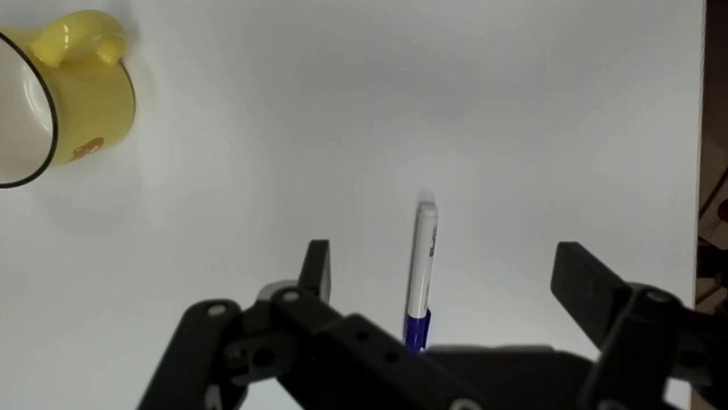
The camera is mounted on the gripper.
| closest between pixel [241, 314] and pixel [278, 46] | pixel [241, 314] |
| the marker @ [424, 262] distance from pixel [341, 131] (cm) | 11.8 |
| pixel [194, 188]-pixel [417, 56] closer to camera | pixel [417, 56] |
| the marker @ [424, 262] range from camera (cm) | 32.3 |
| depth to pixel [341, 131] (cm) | 30.7 |
